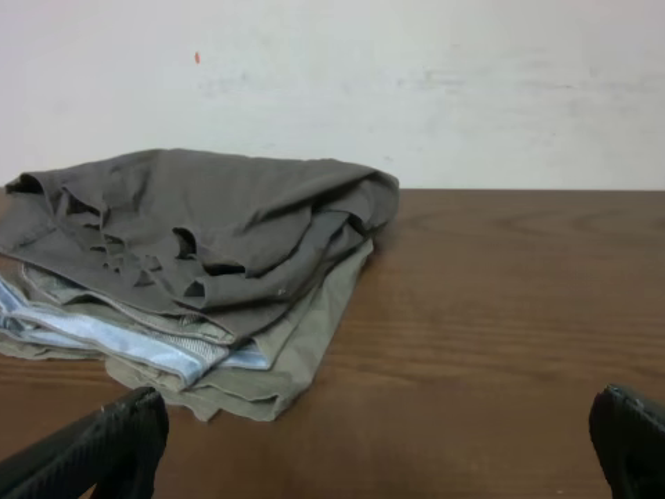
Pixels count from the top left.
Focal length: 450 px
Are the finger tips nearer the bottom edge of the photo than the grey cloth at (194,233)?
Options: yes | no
yes
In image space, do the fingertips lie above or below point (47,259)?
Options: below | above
below
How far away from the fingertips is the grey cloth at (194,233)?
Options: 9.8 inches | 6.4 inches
9.8 inches
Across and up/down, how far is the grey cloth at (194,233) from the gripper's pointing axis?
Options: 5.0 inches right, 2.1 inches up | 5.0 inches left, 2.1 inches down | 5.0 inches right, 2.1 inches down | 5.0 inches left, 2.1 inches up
5.0 inches left, 2.1 inches down
